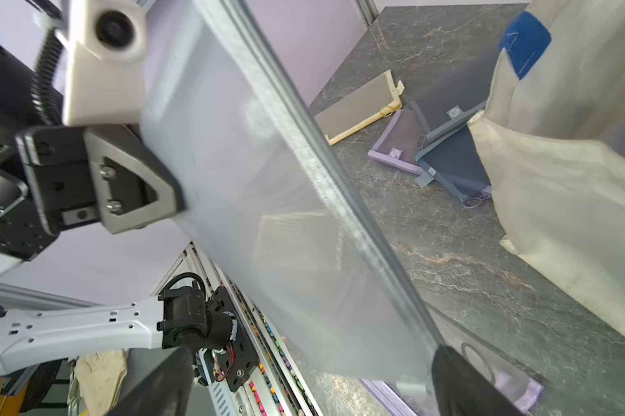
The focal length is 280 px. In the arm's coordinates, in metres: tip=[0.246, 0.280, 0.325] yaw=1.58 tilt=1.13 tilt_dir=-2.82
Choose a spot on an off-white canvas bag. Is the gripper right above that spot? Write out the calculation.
Off-white canvas bag: at (599, 180)
Spot straight below the gripper: (463, 392)
Error right in the image ~ 0.131 m
Error up in the image ~ 0.097 m
Image right, in the arm's axes = (cos(yaw), sin(yaw)) = (cos(1.58), sin(1.58)) = (-0.009, 1.000)
Image up, in the arm's axes = (-sin(yaw), cos(yaw)) = (-1.000, -0.009)
Move = error right * image right + error up * image up = 0.131 * (-0.009, 1.000) + 0.097 * (-1.000, -0.009) = (-0.098, 0.130) m
New position = tip + move = (0.246, 0.280) + (-0.098, 0.130) = (0.148, 0.410) m
Length of the move = sqrt((-0.098)**2 + 0.130**2) = 0.163 m
Lined up (within 0.02 m)? 0.163 >= 0.02, so no
